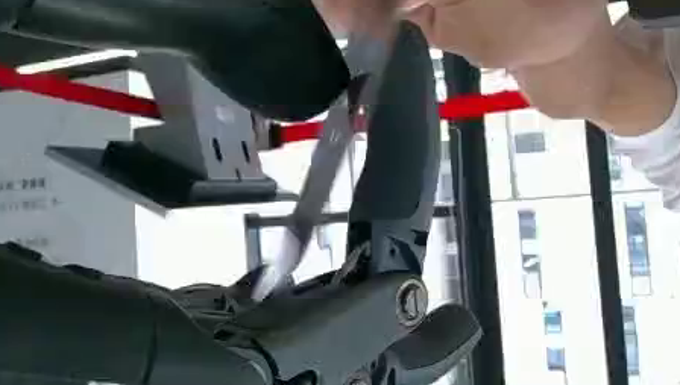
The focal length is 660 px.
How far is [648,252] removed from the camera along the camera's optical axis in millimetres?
2844

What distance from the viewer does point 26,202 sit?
297.6 centimetres

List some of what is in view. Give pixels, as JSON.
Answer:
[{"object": "card", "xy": [342, 131]}]

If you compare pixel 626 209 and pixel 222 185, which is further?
pixel 626 209

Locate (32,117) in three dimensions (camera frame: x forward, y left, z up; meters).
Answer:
(3.031, 1.406, 0.347)

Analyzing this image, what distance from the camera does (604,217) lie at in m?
2.945

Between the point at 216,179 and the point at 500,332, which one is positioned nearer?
the point at 216,179

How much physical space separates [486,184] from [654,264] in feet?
2.726

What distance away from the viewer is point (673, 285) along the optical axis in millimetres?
2778

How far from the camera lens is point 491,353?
305.9 cm

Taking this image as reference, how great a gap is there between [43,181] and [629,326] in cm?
265.3

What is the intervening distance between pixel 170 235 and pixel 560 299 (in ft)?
5.908

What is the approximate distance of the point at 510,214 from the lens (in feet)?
10.306

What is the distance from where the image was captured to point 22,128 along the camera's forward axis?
303.7 cm

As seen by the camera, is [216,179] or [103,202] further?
[103,202]

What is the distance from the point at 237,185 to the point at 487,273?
81.72 inches

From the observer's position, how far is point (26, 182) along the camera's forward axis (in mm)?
2989

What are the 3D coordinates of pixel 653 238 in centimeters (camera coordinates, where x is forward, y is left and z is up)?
(284.5, -137.6, -20.2)
